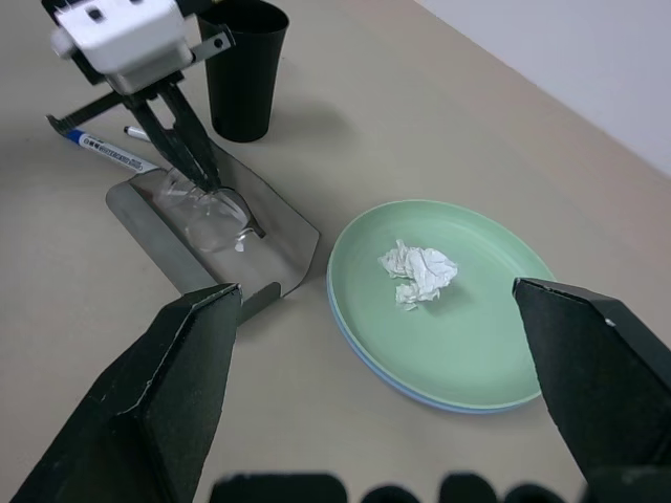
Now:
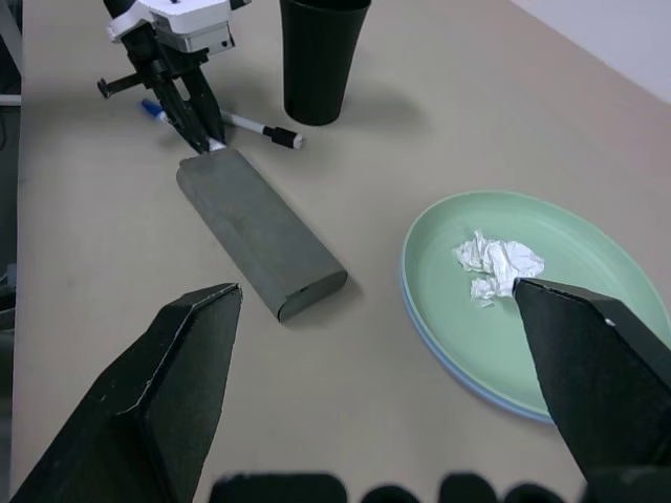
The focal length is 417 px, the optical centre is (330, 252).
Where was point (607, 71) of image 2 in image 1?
[518, 80]
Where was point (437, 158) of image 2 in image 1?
[364, 169]
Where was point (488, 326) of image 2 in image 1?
[412, 328]
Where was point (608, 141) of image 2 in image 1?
[519, 147]
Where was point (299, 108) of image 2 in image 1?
[227, 126]
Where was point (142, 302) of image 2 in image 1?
[71, 331]
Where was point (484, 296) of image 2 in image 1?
[408, 300]
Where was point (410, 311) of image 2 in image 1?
[338, 320]
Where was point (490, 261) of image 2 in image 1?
[411, 267]
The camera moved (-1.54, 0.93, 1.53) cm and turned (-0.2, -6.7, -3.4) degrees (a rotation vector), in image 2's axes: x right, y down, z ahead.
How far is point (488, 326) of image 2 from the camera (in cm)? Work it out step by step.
In image 1: (412, 328)
Lens distortion: small
Without the rotation = (412, 328) rotated by (0.2, 6.7, 3.4) degrees = (459, 335)
Disparity in x = 459 - 488 = -29 px
Pixels from centre = 459 - 330 = 129 px
Depth = (focal length * move right - pixels from centre * move ahead) / disparity = (417 * (-1.54) - 129 * 1.53) / (-29) = (-642.18 - 197.37) / (-29) = -839.55 / (-29) = 28.9 cm
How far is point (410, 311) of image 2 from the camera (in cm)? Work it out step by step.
In image 1: (338, 320)
Lens distortion: small
Without the rotation = (338, 320) rotated by (0.2, 6.7, 3.4) degrees = (383, 321)
Disparity in x = 383 - 410 = -27 px
Pixels from centre = 383 - 330 = 53 px
Depth = (focal length * move right - pixels from centre * move ahead) / disparity = (417 * (-1.54) - 53 * 1.53) / (-27) = (-642.18 - 81.09) / (-27) = -723.27 / (-27) = 26.8 cm
